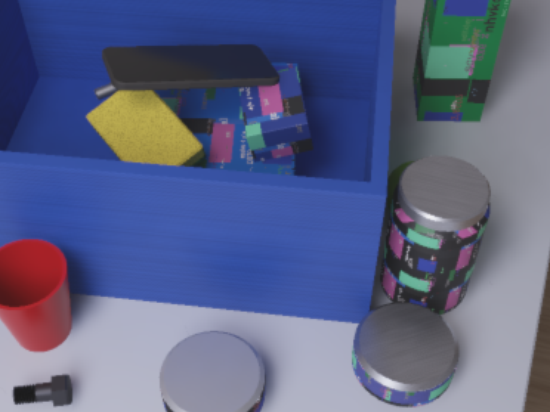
Q: Would you say point [376, 145] lies more than 300 mm from where the camera is?
A: yes
Q: What depth does the camera see the can at [212, 384] at? No need to be exact.
A: approximately 663 mm
Q: Calculate the distance from the box at [275, 118] to point [237, 167]. No need to be exact.
A: approximately 62 mm
Q: What distance separates the box at [275, 118] from the camera? No need to be exact.
A: approximately 748 mm
Q: Which object has the greater depth, point [448, 372] or point [240, 149]?
A: point [240, 149]
Q: How far from the camera would you say point [175, 377] is? No need to be exact.
A: approximately 667 mm
Q: What's the as-the-crow-flies distance from point [290, 3] to the can at [212, 384]? No need to be exact.
A: approximately 394 mm
